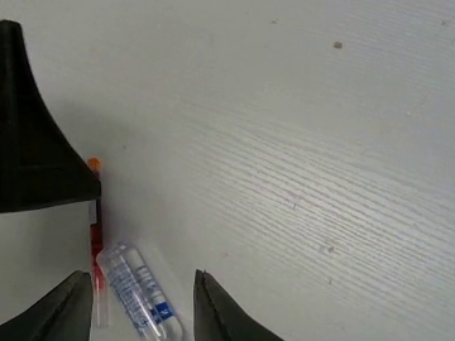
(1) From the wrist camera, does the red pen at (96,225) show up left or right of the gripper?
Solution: left
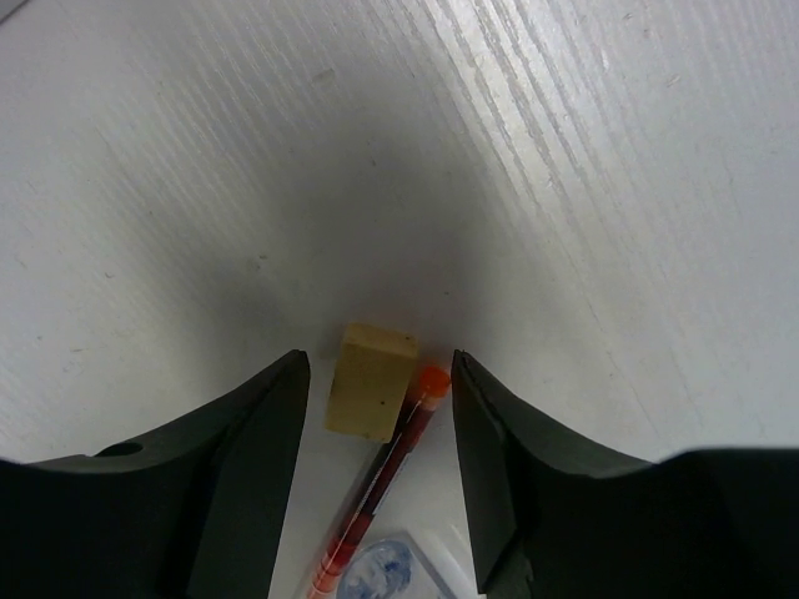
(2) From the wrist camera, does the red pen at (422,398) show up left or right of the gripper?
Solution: right
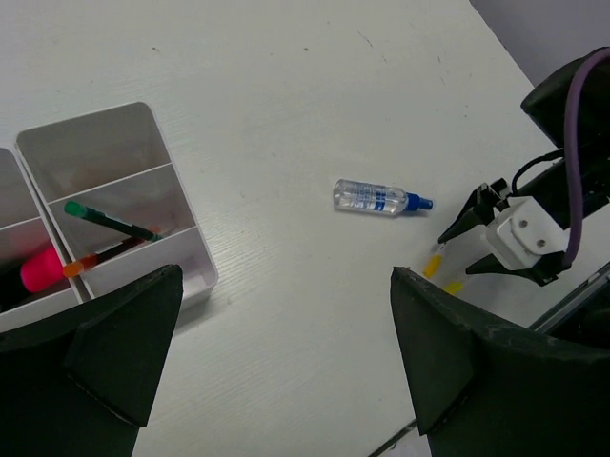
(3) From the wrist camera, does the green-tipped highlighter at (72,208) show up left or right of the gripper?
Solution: left
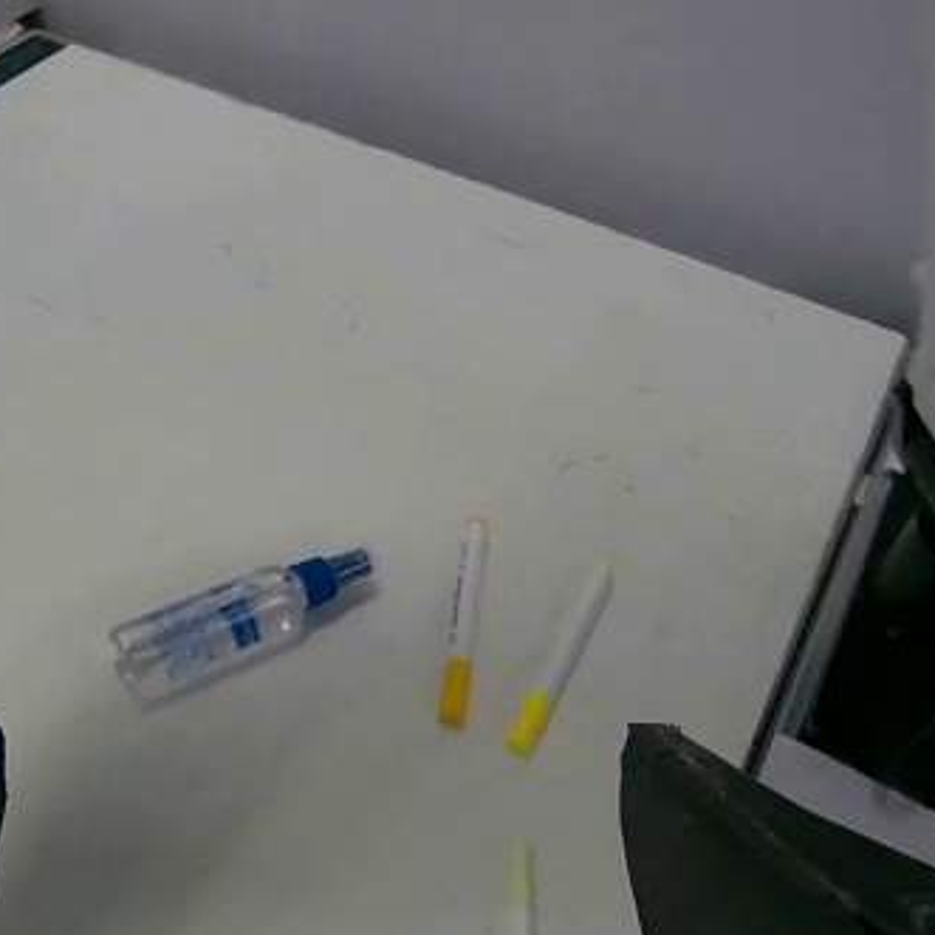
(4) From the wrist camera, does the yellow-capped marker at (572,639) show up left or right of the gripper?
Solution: right
